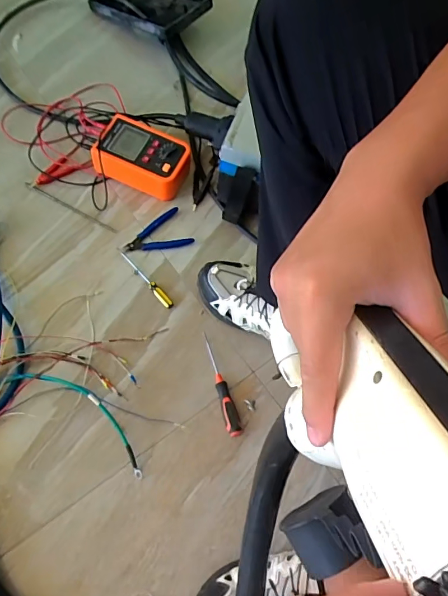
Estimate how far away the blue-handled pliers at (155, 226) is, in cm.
78.1
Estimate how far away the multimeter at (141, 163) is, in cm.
81.1
